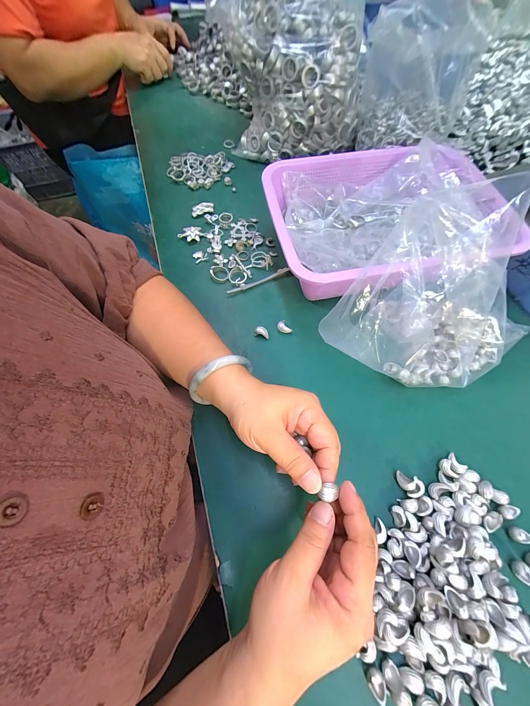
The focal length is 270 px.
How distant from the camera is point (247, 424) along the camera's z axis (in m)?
0.217

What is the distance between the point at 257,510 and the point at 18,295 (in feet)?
0.855

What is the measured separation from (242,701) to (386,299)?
1.066 ft

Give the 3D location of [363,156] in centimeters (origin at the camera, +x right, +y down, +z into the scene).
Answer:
(14.5, -28.9, 39.2)

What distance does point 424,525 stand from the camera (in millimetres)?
252

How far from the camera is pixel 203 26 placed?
2.260ft

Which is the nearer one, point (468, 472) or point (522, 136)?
point (468, 472)

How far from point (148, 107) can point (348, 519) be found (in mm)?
812

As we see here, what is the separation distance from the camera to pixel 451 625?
0.684 ft

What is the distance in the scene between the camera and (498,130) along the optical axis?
0.517 metres

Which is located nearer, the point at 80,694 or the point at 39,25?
the point at 80,694

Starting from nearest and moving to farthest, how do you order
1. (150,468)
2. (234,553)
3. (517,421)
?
(150,468) → (234,553) → (517,421)

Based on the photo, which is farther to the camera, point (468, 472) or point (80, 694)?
point (468, 472)

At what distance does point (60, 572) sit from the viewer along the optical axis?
137mm

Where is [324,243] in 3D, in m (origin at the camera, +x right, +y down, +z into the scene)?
(0.080, -0.149, 0.361)

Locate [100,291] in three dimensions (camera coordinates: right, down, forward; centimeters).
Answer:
(-15.5, -5.8, 25.1)

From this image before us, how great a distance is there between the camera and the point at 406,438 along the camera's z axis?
291 millimetres

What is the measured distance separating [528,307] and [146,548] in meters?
0.512

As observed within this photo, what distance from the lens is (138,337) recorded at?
0.278 meters

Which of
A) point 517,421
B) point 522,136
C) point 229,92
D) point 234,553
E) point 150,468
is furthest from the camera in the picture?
point 229,92

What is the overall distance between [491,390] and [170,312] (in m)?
0.382

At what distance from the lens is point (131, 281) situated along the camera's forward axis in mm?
273

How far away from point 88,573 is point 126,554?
0.022m
